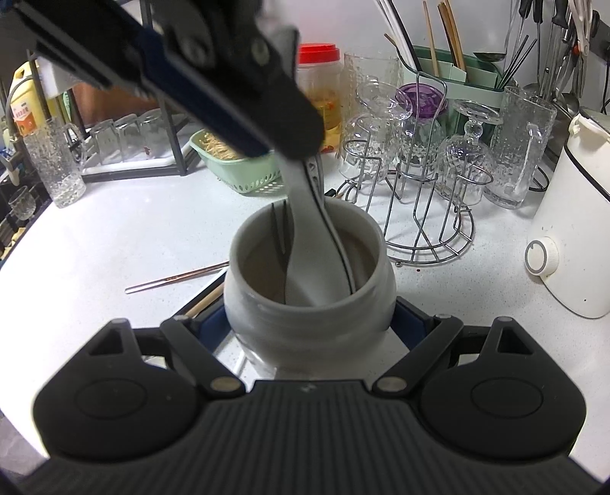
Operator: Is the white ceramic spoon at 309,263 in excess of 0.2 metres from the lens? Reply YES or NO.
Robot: NO
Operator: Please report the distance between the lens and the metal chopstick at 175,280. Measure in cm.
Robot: 25.5 centimetres
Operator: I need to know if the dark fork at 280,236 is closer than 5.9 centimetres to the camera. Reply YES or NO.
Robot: NO
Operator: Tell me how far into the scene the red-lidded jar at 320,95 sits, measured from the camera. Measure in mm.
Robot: 365 millimetres
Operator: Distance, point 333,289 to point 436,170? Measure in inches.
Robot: 9.8 inches
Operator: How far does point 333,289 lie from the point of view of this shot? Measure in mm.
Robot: 107 millimetres
